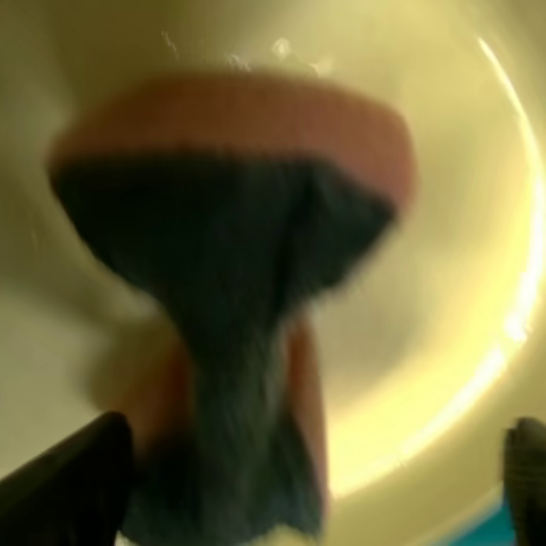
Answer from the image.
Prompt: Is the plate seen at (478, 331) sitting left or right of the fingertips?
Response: right

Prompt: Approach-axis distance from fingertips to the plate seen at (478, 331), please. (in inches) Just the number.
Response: 1.5

